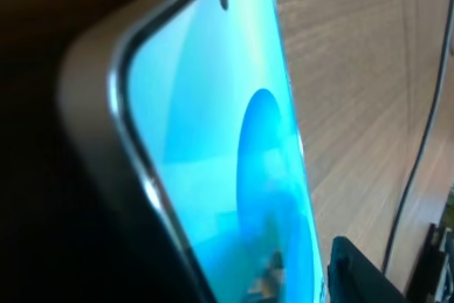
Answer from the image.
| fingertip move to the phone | left by 0.012m; up by 0.052m; back by 0.021m |
